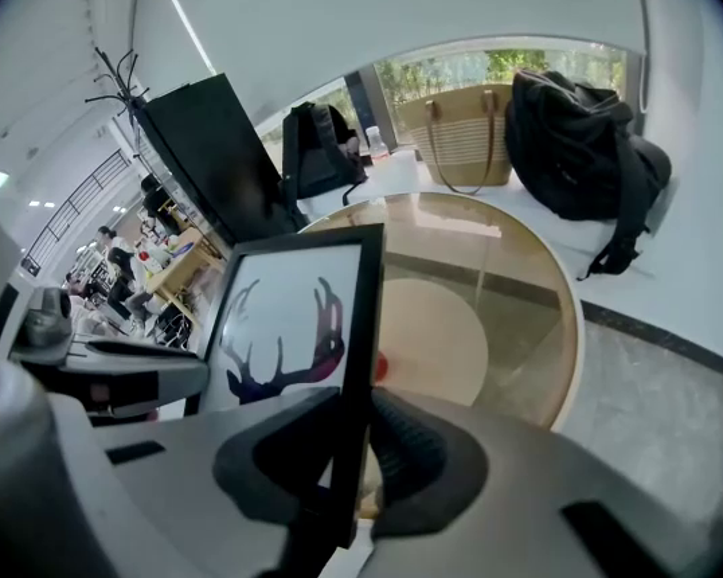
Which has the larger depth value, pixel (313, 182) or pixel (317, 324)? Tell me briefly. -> That would be pixel (313, 182).
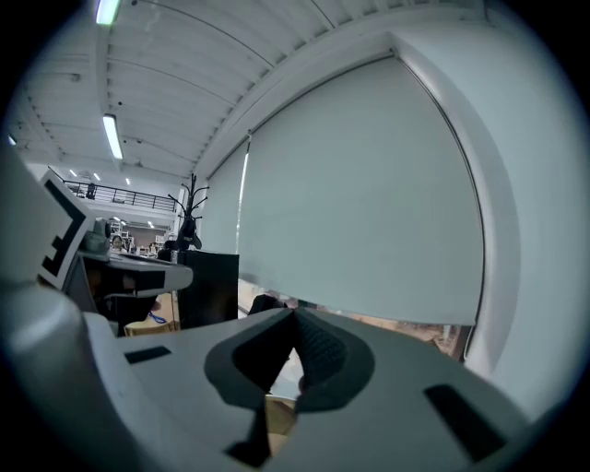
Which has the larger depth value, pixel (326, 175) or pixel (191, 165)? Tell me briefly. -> That would be pixel (191, 165).
